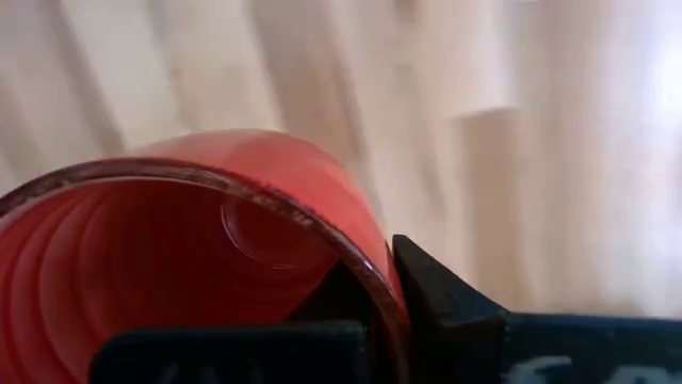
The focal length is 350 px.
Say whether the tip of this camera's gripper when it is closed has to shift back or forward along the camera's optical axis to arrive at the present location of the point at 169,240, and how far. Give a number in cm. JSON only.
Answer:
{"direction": "forward", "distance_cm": 1.8}

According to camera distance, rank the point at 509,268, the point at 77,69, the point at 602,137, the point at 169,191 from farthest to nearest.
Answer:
1. the point at 509,268
2. the point at 602,137
3. the point at 77,69
4. the point at 169,191

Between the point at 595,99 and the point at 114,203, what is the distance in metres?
0.242

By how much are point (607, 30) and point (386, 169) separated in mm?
143

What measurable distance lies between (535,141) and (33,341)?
0.782 feet

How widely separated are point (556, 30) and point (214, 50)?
18.5cm

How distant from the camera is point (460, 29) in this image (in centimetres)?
18.5

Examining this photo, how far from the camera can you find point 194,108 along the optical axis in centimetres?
19.1

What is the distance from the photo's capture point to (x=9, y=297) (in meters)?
0.087

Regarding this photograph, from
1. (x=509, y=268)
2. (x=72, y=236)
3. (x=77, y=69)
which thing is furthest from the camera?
(x=509, y=268)

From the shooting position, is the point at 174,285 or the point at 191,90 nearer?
the point at 174,285

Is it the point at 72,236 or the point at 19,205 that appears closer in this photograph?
the point at 19,205

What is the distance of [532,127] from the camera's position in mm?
203

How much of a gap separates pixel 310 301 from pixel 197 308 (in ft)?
0.263

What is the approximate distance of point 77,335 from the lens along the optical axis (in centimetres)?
10.1

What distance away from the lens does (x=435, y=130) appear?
0.661 feet

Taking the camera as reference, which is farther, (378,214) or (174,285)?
(378,214)

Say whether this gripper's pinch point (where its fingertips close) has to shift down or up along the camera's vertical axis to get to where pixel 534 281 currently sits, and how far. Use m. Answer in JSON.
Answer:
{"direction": "down", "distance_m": 0.042}

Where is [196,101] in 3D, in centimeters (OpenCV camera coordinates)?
(-8.3, -5.0, 19.1)

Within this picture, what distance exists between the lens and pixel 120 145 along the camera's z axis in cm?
19.6

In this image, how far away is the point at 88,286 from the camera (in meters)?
0.104

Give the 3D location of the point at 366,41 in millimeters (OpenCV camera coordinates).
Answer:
(10, -81, 185)

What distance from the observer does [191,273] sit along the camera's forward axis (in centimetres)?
13.2

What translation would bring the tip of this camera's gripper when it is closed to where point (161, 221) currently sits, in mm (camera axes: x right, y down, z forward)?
(-77, -8, 14)

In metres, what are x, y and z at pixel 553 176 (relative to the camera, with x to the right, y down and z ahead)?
(0.128, -0.010, 0.213)

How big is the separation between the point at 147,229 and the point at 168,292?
0.024 meters

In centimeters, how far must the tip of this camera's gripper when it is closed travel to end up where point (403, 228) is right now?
11.3
